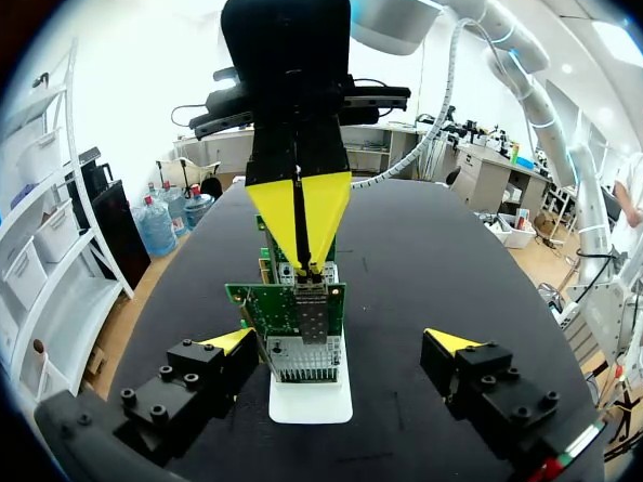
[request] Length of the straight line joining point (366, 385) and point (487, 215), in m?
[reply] It's about 2.130 m.
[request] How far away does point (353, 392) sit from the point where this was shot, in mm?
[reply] It's about 190 mm away.
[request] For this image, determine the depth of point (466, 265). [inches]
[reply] Roughly 13.6 in from the viewpoint.
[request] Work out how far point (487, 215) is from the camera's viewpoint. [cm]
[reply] Maybe 168.1 cm.
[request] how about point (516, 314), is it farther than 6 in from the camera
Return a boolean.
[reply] true
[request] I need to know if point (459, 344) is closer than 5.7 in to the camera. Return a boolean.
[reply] true
